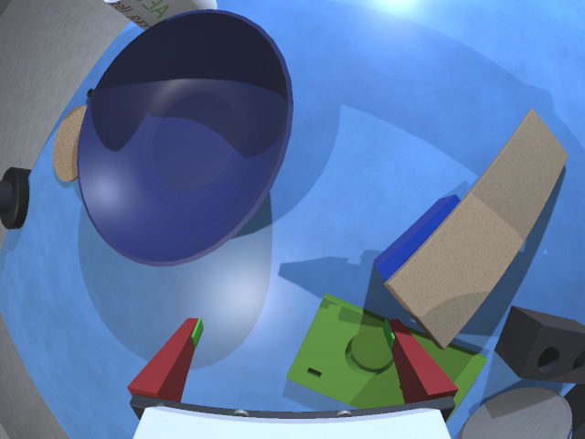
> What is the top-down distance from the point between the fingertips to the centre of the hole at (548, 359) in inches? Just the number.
6.4
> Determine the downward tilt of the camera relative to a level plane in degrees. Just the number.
76
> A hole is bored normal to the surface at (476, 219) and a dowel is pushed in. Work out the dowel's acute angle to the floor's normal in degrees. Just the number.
20
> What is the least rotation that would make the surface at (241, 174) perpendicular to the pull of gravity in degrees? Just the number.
32
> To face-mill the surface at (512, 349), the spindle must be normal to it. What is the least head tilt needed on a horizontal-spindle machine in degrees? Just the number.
0
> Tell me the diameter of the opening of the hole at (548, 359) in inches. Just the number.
0.7
